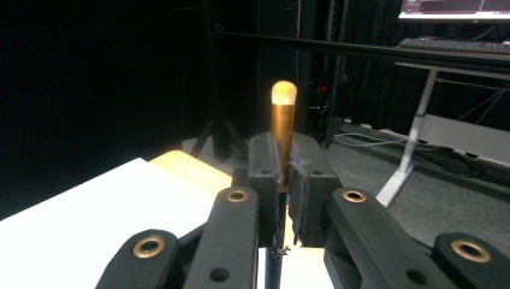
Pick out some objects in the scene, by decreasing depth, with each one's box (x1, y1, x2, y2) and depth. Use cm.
white metal desk: [376, 63, 510, 206]; 124.1 cm
black keyboard: [398, 39, 510, 55]; 103.9 cm
white paper sheet: [0, 159, 213, 288]; 39.9 cm

